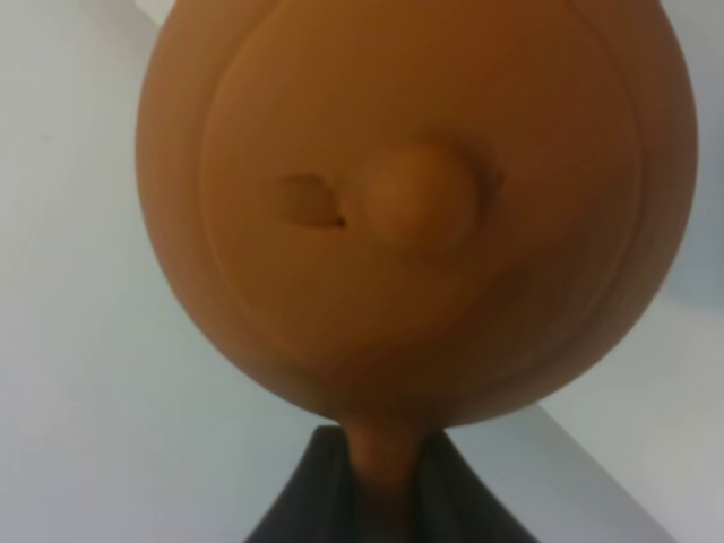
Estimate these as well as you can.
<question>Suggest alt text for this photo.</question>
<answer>A round brown object with a central knob, seen close up against a pale background.</answer>
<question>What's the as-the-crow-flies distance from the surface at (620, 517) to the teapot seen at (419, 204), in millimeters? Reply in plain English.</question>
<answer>The actual distance between the surface at (620, 517) and the teapot seen at (419, 204) is close to 273 mm.</answer>
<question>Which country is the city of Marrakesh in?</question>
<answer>Morocco</answer>
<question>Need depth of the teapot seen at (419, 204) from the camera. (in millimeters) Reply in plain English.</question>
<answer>The distance between the lens and the teapot seen at (419, 204) is 87 mm.</answer>
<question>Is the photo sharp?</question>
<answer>No, it looks soft and blurry, especially around the central knob.</answer>
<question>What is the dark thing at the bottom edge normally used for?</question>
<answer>It is normally used for gripping and holding objects.</answer>
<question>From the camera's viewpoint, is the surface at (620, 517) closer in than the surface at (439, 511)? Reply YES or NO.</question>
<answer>NO.</answer>
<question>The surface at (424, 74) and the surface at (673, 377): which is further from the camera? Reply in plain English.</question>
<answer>For the surface at (424, 74) versus the surface at (673, 377), the deeper object is the surface at (673, 377).</answer>
